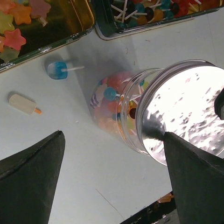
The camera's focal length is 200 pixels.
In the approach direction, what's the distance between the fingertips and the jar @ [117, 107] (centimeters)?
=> Close to 4.6 centimeters.
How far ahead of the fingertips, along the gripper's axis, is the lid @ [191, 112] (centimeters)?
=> About 1.0 centimeters along the axis.
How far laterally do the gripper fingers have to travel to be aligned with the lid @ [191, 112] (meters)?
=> About 0.058 meters right.
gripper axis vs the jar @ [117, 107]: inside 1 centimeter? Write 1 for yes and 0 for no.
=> 0
